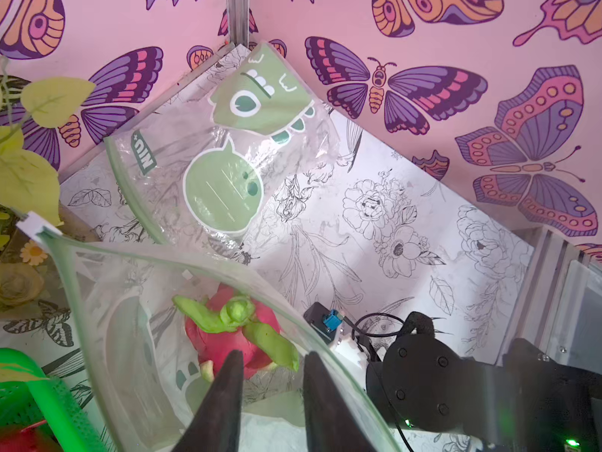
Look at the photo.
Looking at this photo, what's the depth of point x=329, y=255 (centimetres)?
43.1 centimetres
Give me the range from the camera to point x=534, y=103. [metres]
0.388 metres
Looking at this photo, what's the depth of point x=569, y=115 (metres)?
0.377 metres
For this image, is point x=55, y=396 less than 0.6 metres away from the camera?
yes
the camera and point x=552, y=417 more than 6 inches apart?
yes
